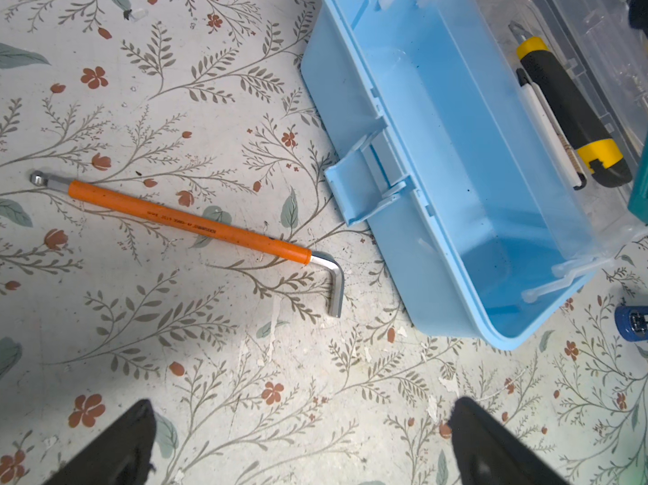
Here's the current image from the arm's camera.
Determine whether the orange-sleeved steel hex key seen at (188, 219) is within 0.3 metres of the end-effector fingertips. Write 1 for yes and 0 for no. 1
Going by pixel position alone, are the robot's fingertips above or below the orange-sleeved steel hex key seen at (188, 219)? below
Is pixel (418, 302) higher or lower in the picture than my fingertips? higher
